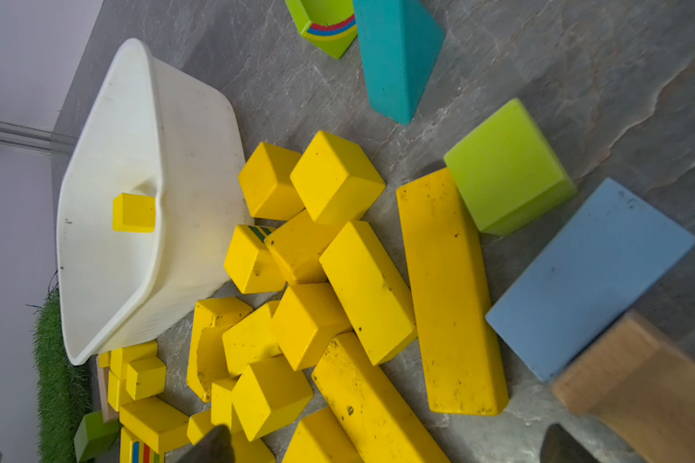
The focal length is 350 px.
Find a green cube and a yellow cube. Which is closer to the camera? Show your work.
Green cube: at (512, 181), depth ≈ 11.0 cm
Yellow cube: at (335, 177), depth ≈ 15.9 cm
Compare the depths: 11.0 < 15.9
Closer to the camera: green cube
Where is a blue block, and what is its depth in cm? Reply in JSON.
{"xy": [618, 245], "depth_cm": 10.5}
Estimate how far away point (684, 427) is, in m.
0.098
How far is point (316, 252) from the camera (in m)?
0.186
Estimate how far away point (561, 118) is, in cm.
12.9
